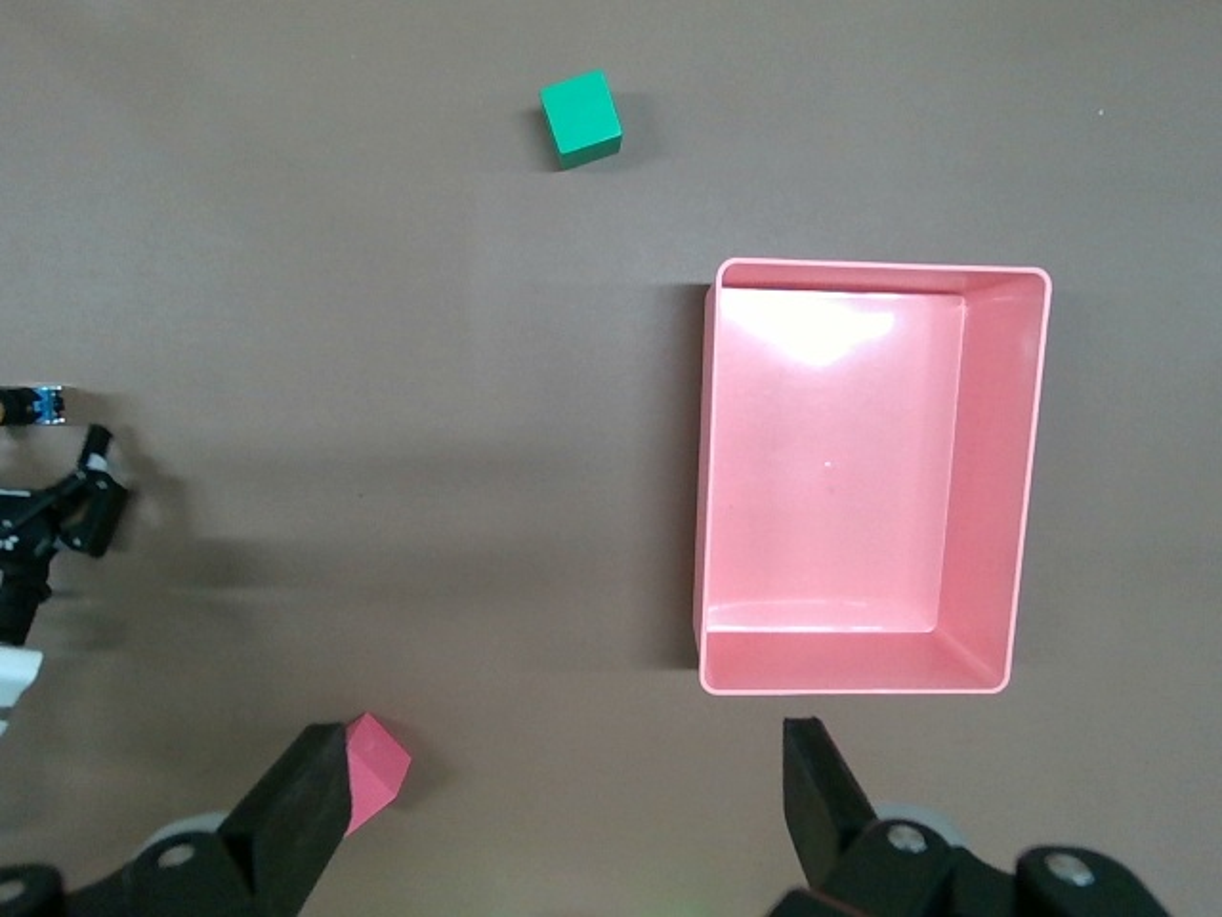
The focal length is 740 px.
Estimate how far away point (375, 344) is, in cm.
60.5
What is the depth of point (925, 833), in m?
0.10
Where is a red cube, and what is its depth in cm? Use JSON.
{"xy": [375, 765], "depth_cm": 61.1}
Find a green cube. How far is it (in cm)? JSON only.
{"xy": [579, 119], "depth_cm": 54.0}
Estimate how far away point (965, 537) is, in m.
0.62
